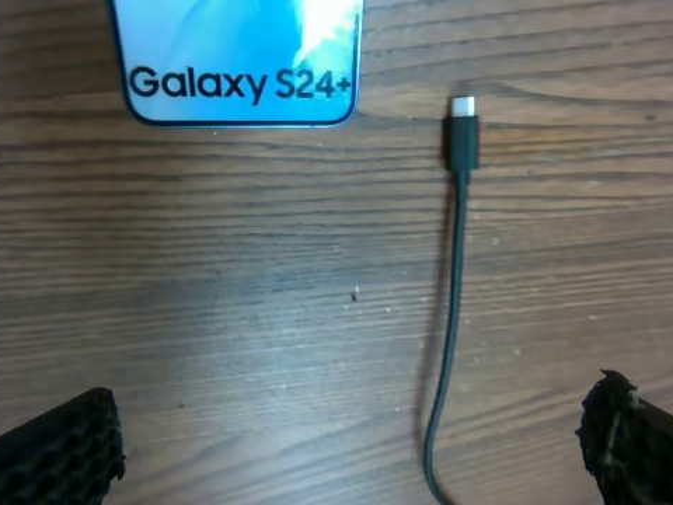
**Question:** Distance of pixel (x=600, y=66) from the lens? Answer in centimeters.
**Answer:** Looks like 17.2 centimeters.

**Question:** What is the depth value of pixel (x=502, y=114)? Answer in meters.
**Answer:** Roughly 0.174 meters from the viewpoint.

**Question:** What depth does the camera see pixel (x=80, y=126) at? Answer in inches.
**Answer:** Estimated at 5.9 inches.

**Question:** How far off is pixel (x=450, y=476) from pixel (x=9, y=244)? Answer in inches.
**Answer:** Looks like 10.0 inches.

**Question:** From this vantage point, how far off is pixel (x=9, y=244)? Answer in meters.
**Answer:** The camera is 0.164 meters from pixel (x=9, y=244).

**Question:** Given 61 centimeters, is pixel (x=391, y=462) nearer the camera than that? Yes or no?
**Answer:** yes

